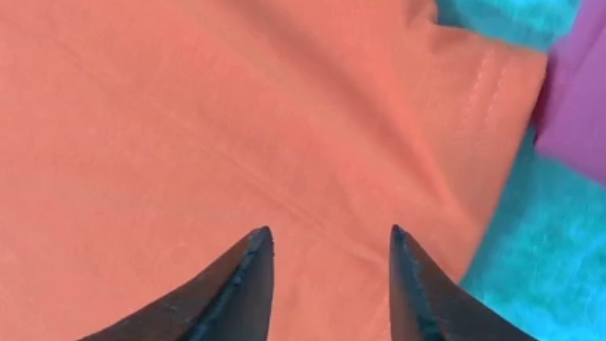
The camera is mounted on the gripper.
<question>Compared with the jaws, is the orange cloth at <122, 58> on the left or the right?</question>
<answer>left</answer>
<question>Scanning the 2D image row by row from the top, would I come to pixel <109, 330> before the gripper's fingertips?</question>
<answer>no</answer>
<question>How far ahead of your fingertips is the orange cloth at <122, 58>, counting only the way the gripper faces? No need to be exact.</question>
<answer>~10cm</answer>
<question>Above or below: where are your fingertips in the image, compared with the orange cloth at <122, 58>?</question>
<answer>below</answer>
